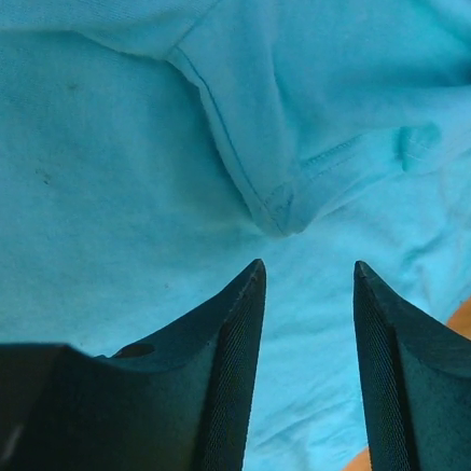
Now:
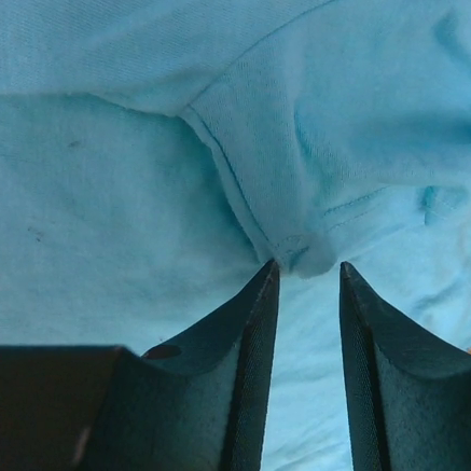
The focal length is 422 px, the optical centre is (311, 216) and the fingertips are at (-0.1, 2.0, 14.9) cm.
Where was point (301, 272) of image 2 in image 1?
[292, 226]
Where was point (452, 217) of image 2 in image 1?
[427, 158]
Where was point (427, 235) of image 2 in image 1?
[408, 184]
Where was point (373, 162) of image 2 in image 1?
[346, 103]
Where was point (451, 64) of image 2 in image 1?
[412, 10]
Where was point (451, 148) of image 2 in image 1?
[419, 91]
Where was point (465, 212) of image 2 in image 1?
[439, 153]
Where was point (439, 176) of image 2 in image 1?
[409, 114]
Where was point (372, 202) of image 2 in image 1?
[351, 149]
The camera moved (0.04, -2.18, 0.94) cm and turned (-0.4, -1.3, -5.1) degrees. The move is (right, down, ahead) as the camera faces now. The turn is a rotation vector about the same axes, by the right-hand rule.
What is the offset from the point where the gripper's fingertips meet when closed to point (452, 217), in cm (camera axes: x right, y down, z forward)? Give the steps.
Same point in image 1: (427, 158)
Lens distortion: small
Without the rotation = (427, 158) rotated by (0.4, 1.3, 5.1) degrees = (442, 166)
Shift in y = 166 − 217 = -51 px
Pixels from centre = 166 − 216 = -50 px
Depth = (focal length × move down − pixels from centre × move ahead) ÷ shift = (422 × (-2.18) − (-50) × 0.94) ÷ (-51) = (-919.96 − (-47)) ÷ (-51) = -872.96 ÷ (-51) = 17.1 cm
Right of the camera = (x − centre x) × depth ÷ focal length = (452 − 311) × 17.1 ÷ 422 = 5.7 cm
Down from the camera = (y − centre y) × depth ÷ focal length = (217 − 216) × 17.1 ÷ 422 = 0.0 cm
Offset = (right, down, depth) − fingertips = (5.7, 0.0, 17.1) − (-0.1, 2.0, 14.9) = (5.8, -2.0, 2.2) cm
If I closed now, would that point be between the fingertips? no
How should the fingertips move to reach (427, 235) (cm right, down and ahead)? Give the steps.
Same point in image 1: (408, 184)
Lens distortion: small
Without the rotation = (408, 184) rotated by (0.4, 1.3, 5.1) degrees = (421, 190)
Shift in y = 190 − 235 = -45 px
Pixels from centre = 190 − 216 = -26 px
Depth = (focal length × move down − pixels from centre × move ahead) ÷ shift = (422 × (-2.18) − (-26) × 0.94) ÷ (-45) = (-919.96 − (-24.44)) ÷ (-45) = -895.52 ÷ (-45) = 19.9 cm
Right of the camera = (x − centre x) × depth ÷ focal length = (427 − 311) × 19.9 ÷ 422 = 5.5 cm
Down from the camera = (y − centre y) × depth ÷ focal length = (235 − 216) × 19.9 ÷ 422 = 0.9 cm
Offset = (right, down, depth) − fingertips = (5.5, 0.9, 19.9) − (-0.1, 2.0, 14.9) = (5.6, -1.1, 5.0) cm
If I closed now, would that point be between the fingertips? no
